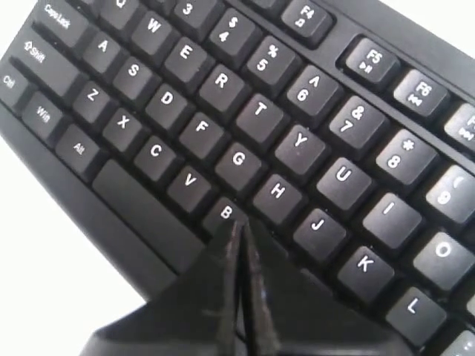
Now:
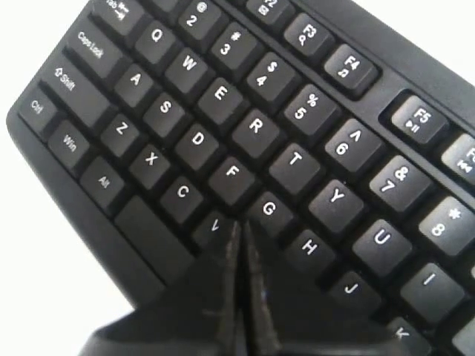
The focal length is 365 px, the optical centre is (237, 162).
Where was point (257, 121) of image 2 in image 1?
[222, 76]
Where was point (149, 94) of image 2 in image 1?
[117, 59]
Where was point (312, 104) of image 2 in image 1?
[273, 55]
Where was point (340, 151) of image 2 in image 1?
[301, 98]
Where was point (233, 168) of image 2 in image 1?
[202, 123]
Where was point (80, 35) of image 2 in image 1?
[47, 7]
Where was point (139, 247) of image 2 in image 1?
[118, 208]
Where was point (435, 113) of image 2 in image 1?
[386, 53]
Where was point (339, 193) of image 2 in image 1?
[302, 137]
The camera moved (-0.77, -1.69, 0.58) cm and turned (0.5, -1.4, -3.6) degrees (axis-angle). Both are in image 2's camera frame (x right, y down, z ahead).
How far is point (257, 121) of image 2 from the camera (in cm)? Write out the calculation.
In image 1: (222, 76)
Lens distortion: small
Corrected for the turn = (222, 76) rotated by (-0.5, 1.4, 3.6) degrees = (236, 79)
Shift in y = 79 - 121 = -42 px
Pixels from centre = 79 - 162 = -83 px
Depth = (focal length * move down - pixels from centre * move ahead) / shift = (365 * (-1.69) - (-83) * 0.58) / (-42) = (-616.85 - (-48.14)) / (-42) = -568.71 / (-42) = 13.5 cm
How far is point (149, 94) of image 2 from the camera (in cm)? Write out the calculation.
In image 1: (117, 59)
Lens distortion: small
Corrected for the turn = (117, 59) rotated by (-0.5, 1.4, 3.6) degrees = (134, 56)
Shift in y = 56 - 94 = -38 px
Pixels from centre = 56 - 162 = -106 px
Depth = (focal length * move down - pixels from centre * move ahead) / shift = (365 * (-1.69) - (-106) * 0.58) / (-38) = (-616.85 - (-61.48)) / (-38) = -555.37 / (-38) = 14.6 cm
